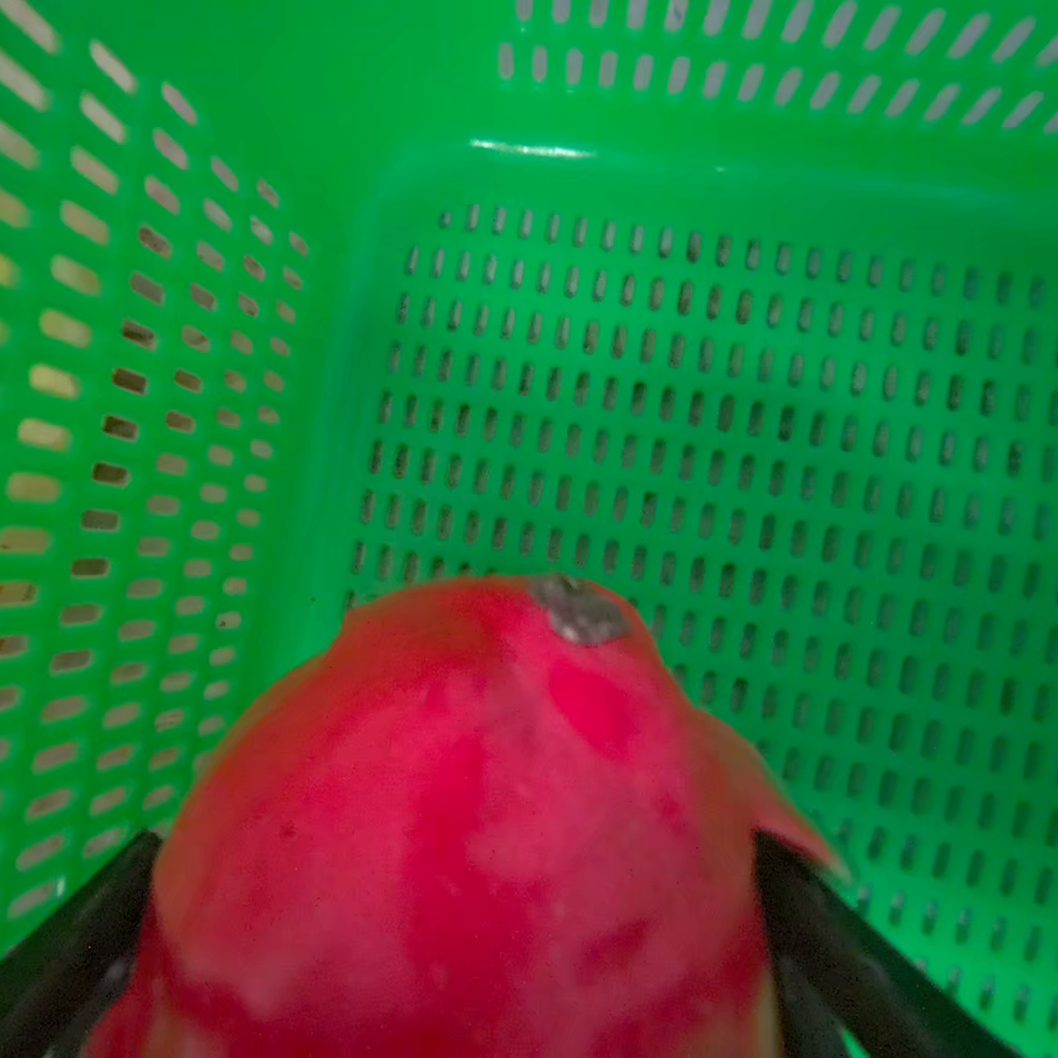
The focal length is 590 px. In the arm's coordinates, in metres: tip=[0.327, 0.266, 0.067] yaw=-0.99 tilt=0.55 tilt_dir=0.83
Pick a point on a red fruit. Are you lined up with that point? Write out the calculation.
Red fruit: pixel (456, 868)
Going straight down, the gripper lands at: (445, 860)
Offset right in the image ≈ 0.005 m
Offset up in the image ≈ 0.011 m
Image right, in the arm's axes = (cos(yaw), sin(yaw)) = (cos(-0.99), sin(-0.99)) = (0.549, -0.836)
Image up, in the arm's axes = (-sin(yaw), cos(yaw)) = (0.836, 0.549)
Move = offset right * image right + offset up * image up = 0.005 * (0.549, -0.836) + 0.011 * (0.836, 0.549) = (0.012, 0.002) m
Goal = tip + move = (0.327, 0.266) + (0.012, 0.002) = (0.339, 0.268) m
Distance to move = sqrt(0.012^2 + 0.002^2) = 0.012 m
Lined up (within 0.02 m)? 0.012 < 0.02, so yes
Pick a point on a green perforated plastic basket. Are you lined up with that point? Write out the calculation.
Green perforated plastic basket: pixel (791, 314)
Going straight down, the gripper lands at: (445, 860)
Offset right in the image ≈ 0.072 m
Offset up in the image ≈ 0.097 m
Image right, in the arm's axes = (cos(yaw), sin(yaw)) = (cos(-0.99), sin(-0.99)) = (0.549, -0.836)
Image up, in the arm's axes = (-sin(yaw), cos(yaw)) = (0.836, 0.549)
Move = offset right * image right + offset up * image up = 0.072 * (0.549, -0.836) + 0.097 * (0.836, 0.549) = (0.121, -0.007) m
Goal = tip + move = (0.327, 0.266) + (0.121, -0.007) = (0.448, 0.259) m
Distance to move = sqrt(0.121^2 + (-0.007)^2) = 0.121 m
Lined up (within 0.02 m)? 0.121 >= 0.02, so no
